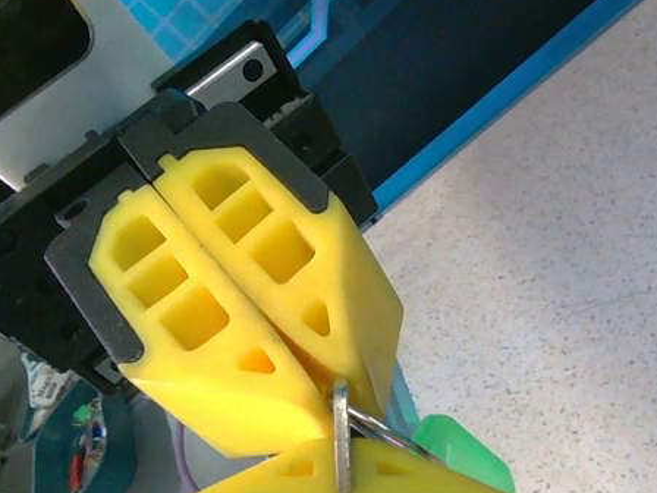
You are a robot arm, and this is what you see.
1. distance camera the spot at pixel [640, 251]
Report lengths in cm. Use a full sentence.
The distance between the lens and the spot at pixel [640, 251] is 47.4 centimeters.
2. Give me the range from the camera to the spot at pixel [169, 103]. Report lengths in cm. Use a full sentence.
The spot at pixel [169, 103] appears at a camera distance of 13.7 centimeters.
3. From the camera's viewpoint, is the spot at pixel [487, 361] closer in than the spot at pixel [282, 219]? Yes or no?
No
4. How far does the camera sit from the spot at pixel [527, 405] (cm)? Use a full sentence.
The spot at pixel [527, 405] has a depth from the camera of 46.8 centimeters.
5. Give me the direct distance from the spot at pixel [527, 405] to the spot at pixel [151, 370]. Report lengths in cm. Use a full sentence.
The segment joining the spot at pixel [527, 405] and the spot at pixel [151, 370] has a length of 43.3 centimeters.
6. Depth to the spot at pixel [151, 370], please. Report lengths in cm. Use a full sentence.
The camera sees the spot at pixel [151, 370] at a depth of 9.8 centimeters.
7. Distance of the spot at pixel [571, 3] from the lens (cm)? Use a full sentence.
The spot at pixel [571, 3] is at a depth of 70.9 centimeters.
